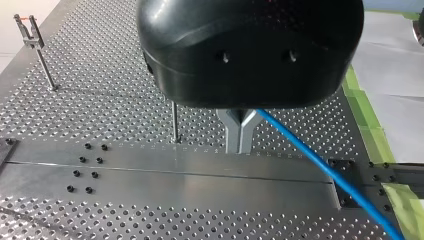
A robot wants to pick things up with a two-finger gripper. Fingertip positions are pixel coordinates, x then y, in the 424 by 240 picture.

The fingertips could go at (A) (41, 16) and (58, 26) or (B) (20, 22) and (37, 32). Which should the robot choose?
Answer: B

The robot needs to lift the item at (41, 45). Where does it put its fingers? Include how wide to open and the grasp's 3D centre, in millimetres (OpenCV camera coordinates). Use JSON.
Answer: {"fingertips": [[7, 33], [43, 19]], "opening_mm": 66, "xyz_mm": [-336, -178, 542]}

